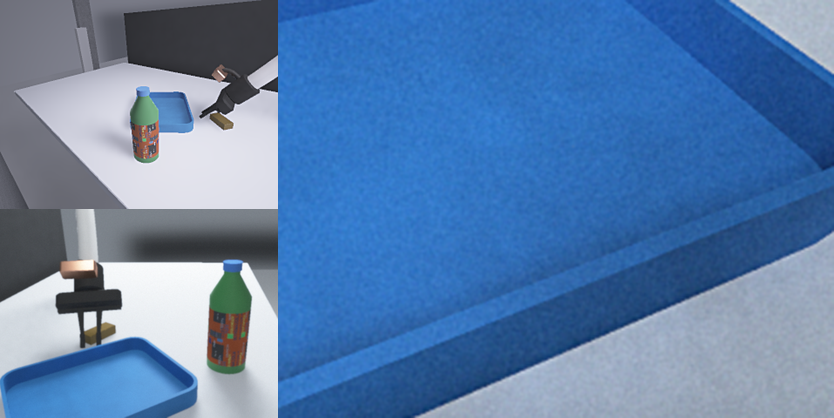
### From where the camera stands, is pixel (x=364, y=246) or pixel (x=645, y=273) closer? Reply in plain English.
Pixel (x=645, y=273) is closest.

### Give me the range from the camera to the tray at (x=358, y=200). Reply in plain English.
Roughly 19.8 cm from the viewpoint.

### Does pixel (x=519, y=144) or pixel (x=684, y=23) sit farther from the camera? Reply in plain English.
The farther one is pixel (x=684, y=23).

